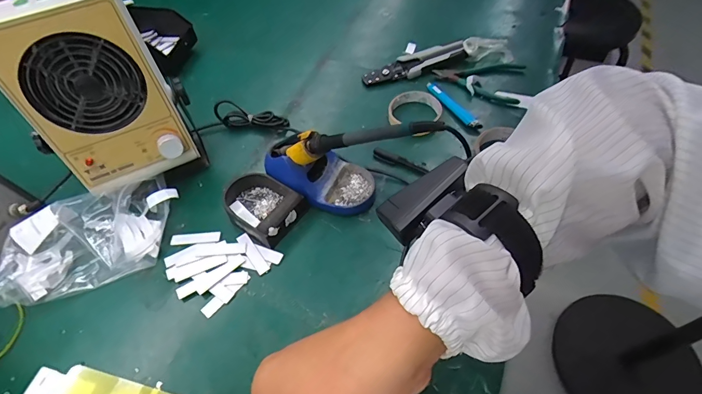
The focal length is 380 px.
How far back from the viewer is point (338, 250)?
477mm

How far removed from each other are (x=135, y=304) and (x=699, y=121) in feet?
1.76

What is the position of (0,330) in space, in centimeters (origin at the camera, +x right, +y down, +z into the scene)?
(-40.5, 15.5, 44.3)

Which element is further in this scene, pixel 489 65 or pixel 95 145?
pixel 489 65

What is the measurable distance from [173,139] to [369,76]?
33.0 centimetres

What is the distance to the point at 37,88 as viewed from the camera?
1.316 feet

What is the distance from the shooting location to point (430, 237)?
0.20 meters

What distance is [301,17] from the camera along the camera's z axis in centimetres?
75.6

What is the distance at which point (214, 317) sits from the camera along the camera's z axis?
1.434 feet

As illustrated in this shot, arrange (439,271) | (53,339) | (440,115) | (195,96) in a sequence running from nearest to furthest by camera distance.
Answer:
(439,271) → (53,339) → (440,115) → (195,96)

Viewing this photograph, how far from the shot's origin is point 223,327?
42.8cm

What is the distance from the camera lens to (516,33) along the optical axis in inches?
28.67

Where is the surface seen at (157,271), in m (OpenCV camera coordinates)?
(-0.239, 0.092, 0.473)

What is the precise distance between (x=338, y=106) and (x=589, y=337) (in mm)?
950

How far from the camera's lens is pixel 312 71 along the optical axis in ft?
2.21

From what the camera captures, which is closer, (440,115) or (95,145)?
(95,145)

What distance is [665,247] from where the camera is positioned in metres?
0.23

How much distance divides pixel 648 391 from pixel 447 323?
1164 millimetres

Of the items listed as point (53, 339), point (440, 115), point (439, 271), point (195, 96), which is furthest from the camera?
point (195, 96)

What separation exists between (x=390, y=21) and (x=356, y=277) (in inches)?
21.33

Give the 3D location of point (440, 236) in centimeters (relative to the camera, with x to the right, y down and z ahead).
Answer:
(4.7, 2.1, 19.9)

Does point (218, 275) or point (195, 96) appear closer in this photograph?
point (218, 275)

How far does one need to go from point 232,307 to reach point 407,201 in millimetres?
277
